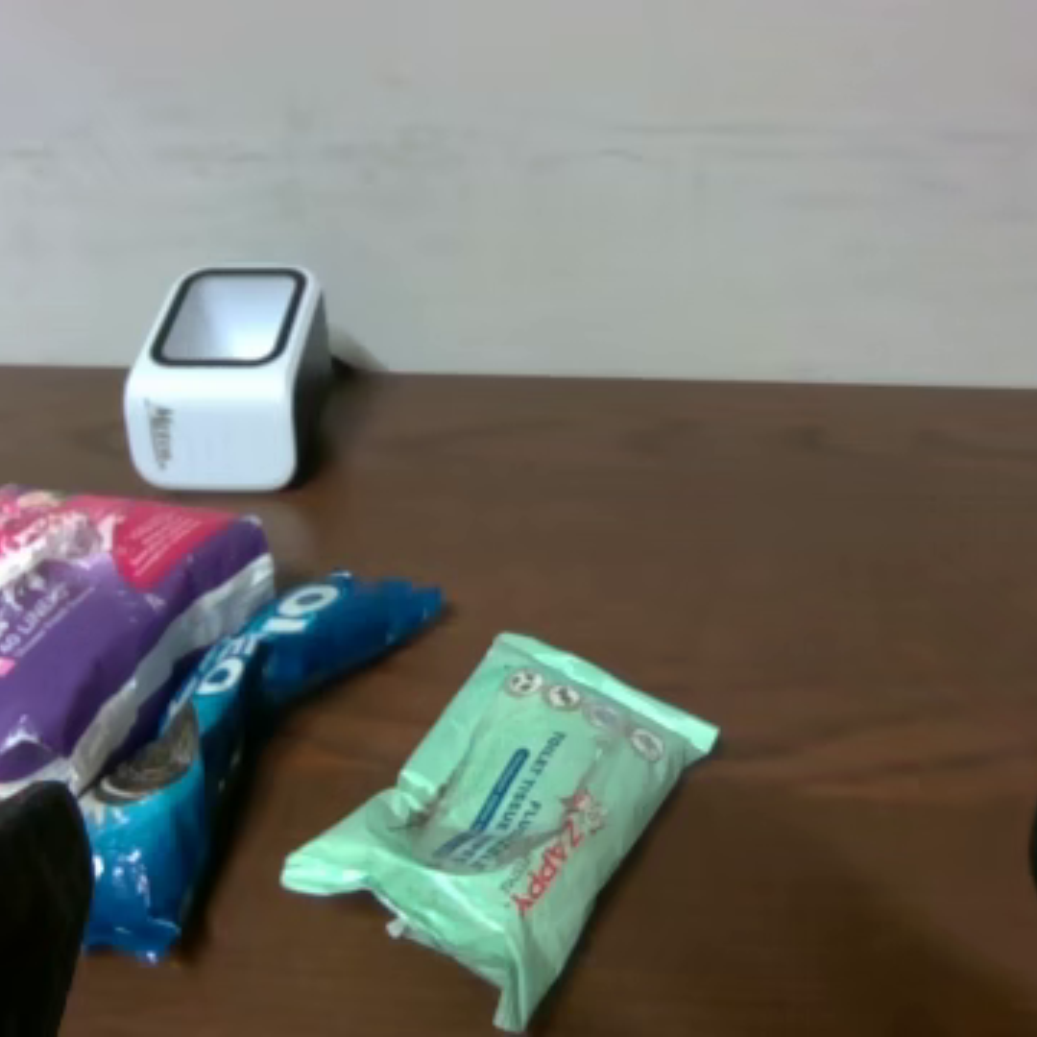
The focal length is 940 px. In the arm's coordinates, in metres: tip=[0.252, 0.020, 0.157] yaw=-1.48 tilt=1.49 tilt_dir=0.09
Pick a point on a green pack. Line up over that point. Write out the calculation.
Green pack: pixel (488, 845)
Spot straight below the gripper: below the image
Offset right in the image ≈ -0.019 m
Offset up in the image ≈ 0.114 m
Image right, in the arm's axes = (cos(yaw), sin(yaw)) = (cos(-1.48), sin(-1.48)) = (0.091, -0.996)
Image up, in the arm's axes = (-sin(yaw), cos(yaw)) = (0.996, 0.091)
Move = offset right × image right + offset up × image up = -0.019 × (0.091, -0.996) + 0.114 × (0.996, 0.091) = (0.112, 0.029) m
Target = tip + move = (0.252, 0.020) + (0.112, 0.029) = (0.364, 0.049) m
Distance to move = √(0.112² + 0.029²) = 0.116 m
Lined up already (within 0.02 m)? 0.116 ≥ 0.02, so no
